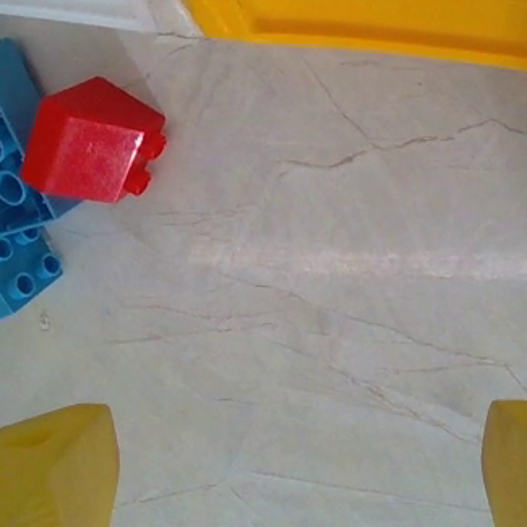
Turning the camera which way, right or left, would succeed in moving the red lego located at <94, 140> toward the centre of the frame?
left
In a Ken Burns effect going from the red lego located at <94, 140> to the blue lego located at <0, 273>, does the view drift left or right?
left
Rotating the picture 90 degrees counterclockwise, which would sit farther right, the red lego located at <94, 140> or the blue lego located at <0, 273>?
the blue lego
